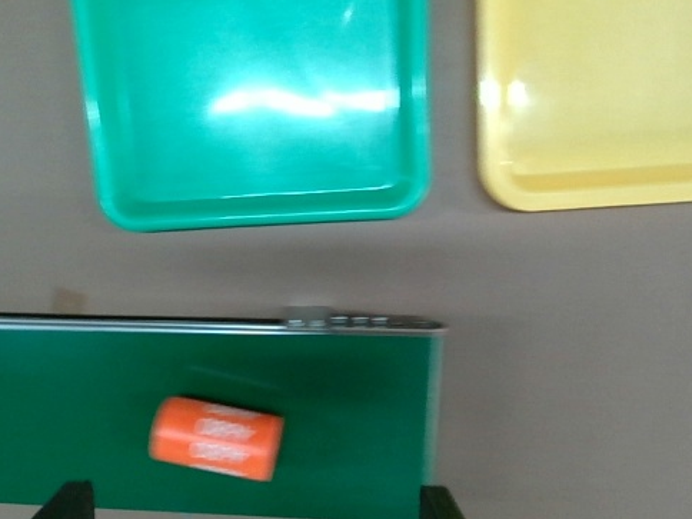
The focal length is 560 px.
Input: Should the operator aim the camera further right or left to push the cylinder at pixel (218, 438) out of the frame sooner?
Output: right
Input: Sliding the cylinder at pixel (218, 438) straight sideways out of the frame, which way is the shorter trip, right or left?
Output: left
